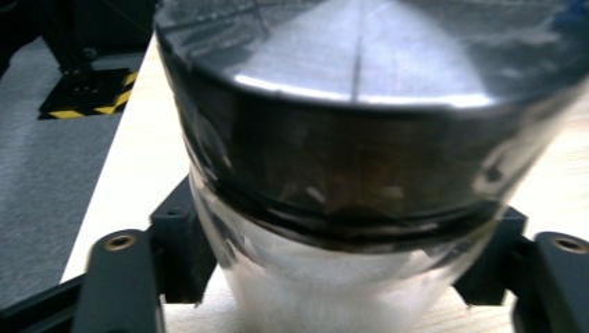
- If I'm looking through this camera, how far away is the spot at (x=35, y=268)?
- 88.2 centimeters
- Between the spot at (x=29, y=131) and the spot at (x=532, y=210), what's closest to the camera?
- the spot at (x=532, y=210)
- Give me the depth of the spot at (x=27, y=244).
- 93.2 centimeters
